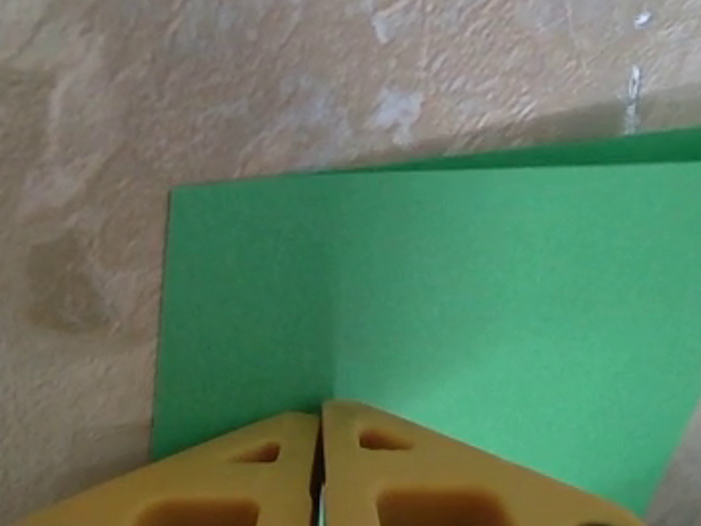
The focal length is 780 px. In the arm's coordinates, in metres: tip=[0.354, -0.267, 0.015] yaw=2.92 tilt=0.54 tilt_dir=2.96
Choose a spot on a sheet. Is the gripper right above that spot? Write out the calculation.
Sheet: pixel (476, 301)
Spot straight below the gripper: (312, 437)
Gap right in the image ≈ 0.021 m
Gap up in the image ≈ 0.014 m
Image right, in the arm's axes = (cos(yaw), sin(yaw)) = (cos(2.92), sin(2.92)) = (-0.976, 0.220)
Image up, in the arm's axes = (-sin(yaw), cos(yaw)) = (-0.220, -0.976)
Move = gap right * image right + gap up * image up = 0.021 * (-0.976, 0.220) + 0.014 * (-0.220, -0.976) = (-0.024, -0.009) m
Goal = tip + move = (0.354, -0.267) + (-0.024, -0.009) = (0.330, -0.276) m
Distance to move = sqrt((-0.024)^2 + (-0.009)^2) = 0.026 m
Lined up (within 0.02 m)? 0.026 >= 0.02, so no
